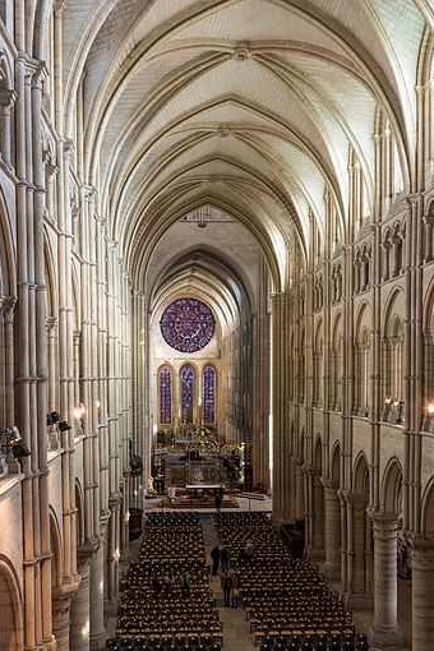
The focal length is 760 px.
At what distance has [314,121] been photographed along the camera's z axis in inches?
1312

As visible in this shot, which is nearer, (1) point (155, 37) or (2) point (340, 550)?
(1) point (155, 37)

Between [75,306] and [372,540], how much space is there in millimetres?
19477

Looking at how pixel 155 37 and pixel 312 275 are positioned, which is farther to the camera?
pixel 312 275

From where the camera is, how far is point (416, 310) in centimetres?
2390

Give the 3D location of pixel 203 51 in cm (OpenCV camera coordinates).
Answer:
(-53, -1087, 3062)

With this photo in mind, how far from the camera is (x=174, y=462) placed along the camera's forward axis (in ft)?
233

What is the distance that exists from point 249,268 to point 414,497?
43.3 m

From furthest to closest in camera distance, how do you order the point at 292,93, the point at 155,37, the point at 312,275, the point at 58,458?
the point at 312,275, the point at 292,93, the point at 155,37, the point at 58,458

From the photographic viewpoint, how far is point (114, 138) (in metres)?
29.6

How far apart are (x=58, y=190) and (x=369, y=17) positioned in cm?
1171

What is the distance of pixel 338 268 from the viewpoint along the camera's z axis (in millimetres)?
36064

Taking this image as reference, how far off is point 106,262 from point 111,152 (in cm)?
418

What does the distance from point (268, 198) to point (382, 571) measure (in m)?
27.8

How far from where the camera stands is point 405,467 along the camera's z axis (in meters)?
24.3

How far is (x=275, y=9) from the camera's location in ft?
90.2

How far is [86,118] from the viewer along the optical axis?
75.4ft

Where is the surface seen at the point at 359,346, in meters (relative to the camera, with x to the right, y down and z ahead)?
(6.05, 0.90, 32.49)

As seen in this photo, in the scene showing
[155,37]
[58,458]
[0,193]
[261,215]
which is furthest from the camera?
[261,215]

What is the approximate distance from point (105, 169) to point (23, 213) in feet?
50.7

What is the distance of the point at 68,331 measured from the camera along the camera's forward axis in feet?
59.8

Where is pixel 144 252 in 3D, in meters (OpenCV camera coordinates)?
(-5.11, -5.20, 54.39)
